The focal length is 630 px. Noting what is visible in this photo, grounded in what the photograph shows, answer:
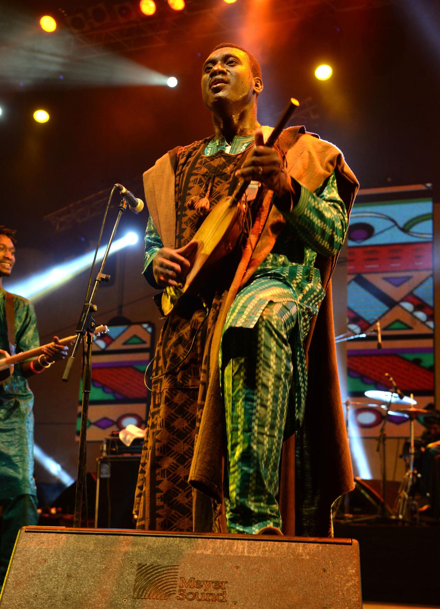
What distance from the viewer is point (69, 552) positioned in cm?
148

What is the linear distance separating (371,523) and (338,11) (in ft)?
18.0

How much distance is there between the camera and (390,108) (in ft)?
26.2

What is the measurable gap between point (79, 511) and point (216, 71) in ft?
6.44

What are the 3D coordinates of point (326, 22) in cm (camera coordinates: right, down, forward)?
(118, -312, 698)

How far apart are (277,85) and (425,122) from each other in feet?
6.53

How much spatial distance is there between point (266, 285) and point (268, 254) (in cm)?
21

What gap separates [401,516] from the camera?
7246 millimetres

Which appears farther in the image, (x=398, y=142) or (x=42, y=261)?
(x=42, y=261)

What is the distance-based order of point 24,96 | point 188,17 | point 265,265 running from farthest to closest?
point 24,96, point 188,17, point 265,265

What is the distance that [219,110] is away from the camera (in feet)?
8.18

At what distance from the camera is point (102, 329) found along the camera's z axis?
442 cm

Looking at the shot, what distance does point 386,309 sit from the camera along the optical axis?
9.20 metres

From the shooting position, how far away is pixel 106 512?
20.0 feet

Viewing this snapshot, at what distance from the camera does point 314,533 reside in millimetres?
2102

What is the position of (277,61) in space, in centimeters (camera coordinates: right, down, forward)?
(68, -288, 748)

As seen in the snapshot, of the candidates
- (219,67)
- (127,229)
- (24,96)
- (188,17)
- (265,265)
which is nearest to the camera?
(265,265)

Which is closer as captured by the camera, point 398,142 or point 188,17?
point 188,17

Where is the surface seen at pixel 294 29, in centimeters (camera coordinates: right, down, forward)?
(84, -313, 716)

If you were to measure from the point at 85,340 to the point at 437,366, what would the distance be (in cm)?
673

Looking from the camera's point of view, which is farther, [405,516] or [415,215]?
[415,215]

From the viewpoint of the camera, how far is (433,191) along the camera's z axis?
30.6 feet

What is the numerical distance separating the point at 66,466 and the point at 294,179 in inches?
397
